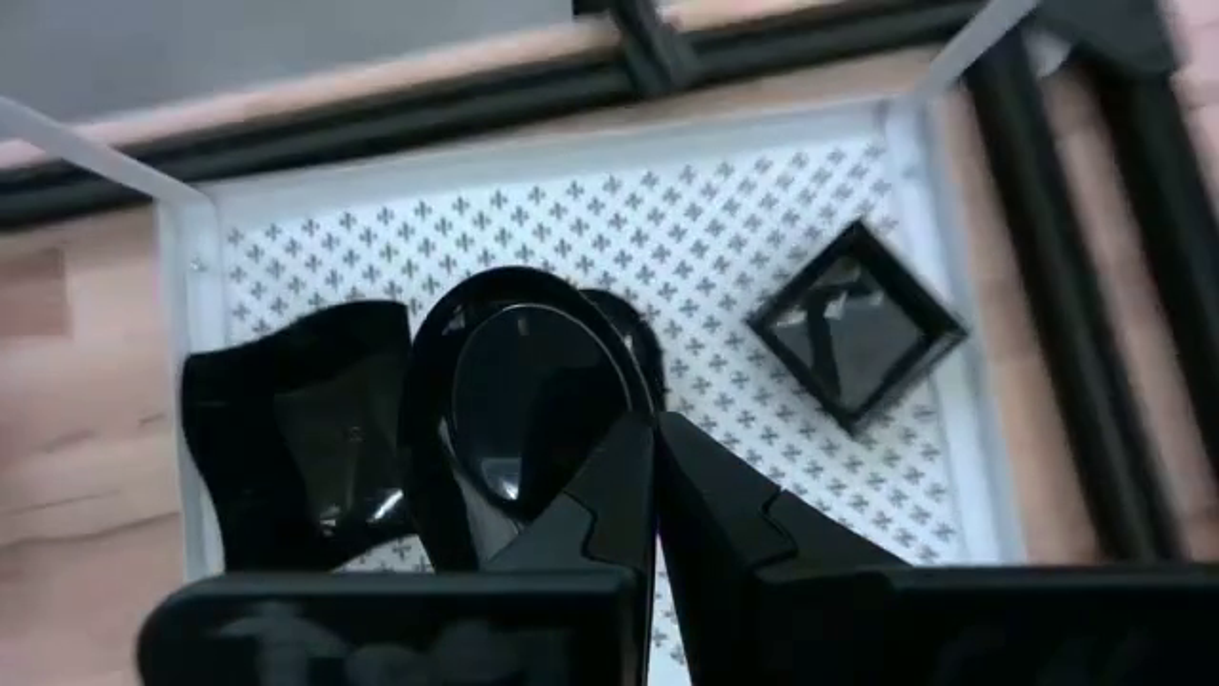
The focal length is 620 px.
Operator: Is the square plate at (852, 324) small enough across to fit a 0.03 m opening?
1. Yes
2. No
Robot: 2. No
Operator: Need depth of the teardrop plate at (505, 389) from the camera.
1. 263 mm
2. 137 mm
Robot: 2. 137 mm
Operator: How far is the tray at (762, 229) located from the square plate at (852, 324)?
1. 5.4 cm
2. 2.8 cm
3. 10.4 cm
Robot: 1. 5.4 cm
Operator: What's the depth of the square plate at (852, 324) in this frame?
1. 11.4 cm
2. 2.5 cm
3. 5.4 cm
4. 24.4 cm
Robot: 4. 24.4 cm
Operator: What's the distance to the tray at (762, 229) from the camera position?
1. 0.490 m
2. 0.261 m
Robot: 2. 0.261 m
